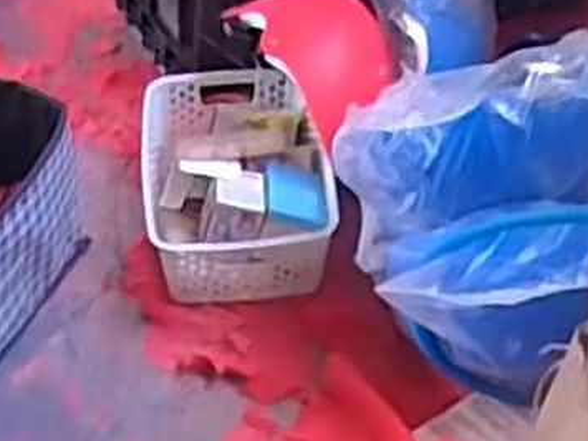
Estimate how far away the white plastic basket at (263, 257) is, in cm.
122.0
